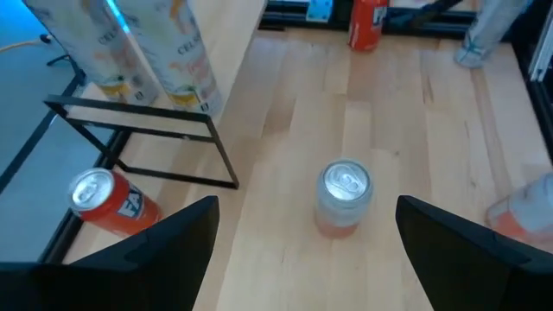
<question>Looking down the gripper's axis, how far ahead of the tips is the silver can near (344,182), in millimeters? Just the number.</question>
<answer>189</answer>
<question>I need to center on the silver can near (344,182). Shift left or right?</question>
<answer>right</answer>
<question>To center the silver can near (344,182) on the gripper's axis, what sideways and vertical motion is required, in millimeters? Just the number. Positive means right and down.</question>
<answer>62, 77</answer>
